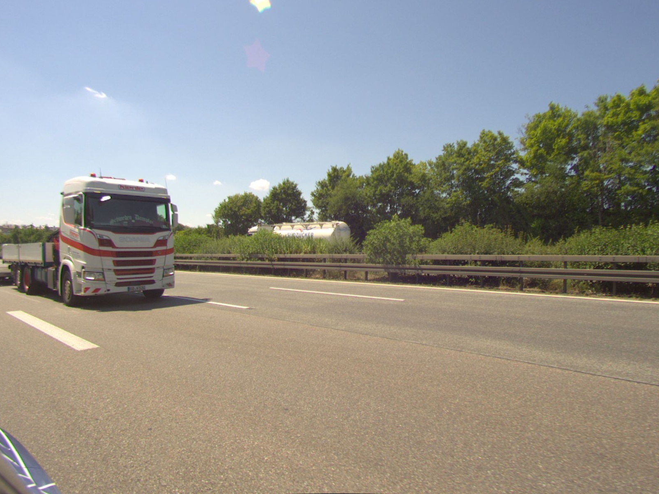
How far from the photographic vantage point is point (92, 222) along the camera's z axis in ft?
47.9

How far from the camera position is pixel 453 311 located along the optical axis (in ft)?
30.4

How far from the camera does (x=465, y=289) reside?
14.3m

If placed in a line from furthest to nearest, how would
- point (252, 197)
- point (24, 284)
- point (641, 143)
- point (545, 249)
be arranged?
1. point (252, 197)
2. point (641, 143)
3. point (24, 284)
4. point (545, 249)

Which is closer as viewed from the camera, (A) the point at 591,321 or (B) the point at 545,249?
(A) the point at 591,321

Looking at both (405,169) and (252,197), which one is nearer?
(405,169)

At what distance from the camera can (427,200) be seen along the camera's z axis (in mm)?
43311

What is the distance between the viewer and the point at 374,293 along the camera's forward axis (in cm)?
1374

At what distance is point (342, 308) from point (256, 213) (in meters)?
52.4

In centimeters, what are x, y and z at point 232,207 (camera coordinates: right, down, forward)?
(-1531, -607, 6528)

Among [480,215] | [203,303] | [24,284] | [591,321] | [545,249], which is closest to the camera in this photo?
[591,321]

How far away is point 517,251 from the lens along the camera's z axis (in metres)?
14.3

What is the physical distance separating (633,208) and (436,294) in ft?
106

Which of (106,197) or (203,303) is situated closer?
(203,303)

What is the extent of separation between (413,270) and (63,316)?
37.5 ft

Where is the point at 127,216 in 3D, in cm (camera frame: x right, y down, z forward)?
(-705, -103, 1453)

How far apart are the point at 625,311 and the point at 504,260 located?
16.4 feet

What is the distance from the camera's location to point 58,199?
482 inches

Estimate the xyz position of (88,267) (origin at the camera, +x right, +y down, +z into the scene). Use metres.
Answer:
(-7.21, 0.61, 12.50)

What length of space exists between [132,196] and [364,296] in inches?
325

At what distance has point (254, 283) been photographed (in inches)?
736

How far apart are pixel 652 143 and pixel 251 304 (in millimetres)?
33683

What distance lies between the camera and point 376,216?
157 ft
